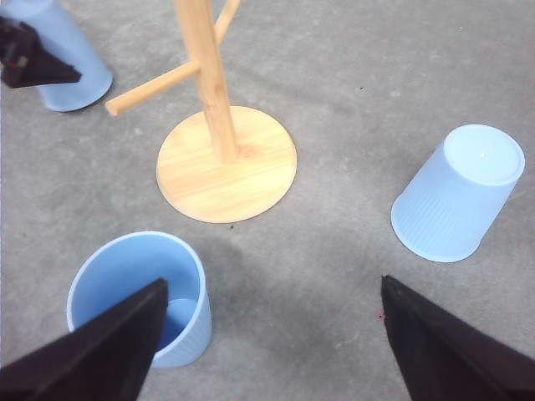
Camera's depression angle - 59°
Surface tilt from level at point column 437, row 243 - 83°
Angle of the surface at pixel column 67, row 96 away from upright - 7°
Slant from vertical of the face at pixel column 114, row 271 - 7°
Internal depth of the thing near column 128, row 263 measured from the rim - 0.107 m
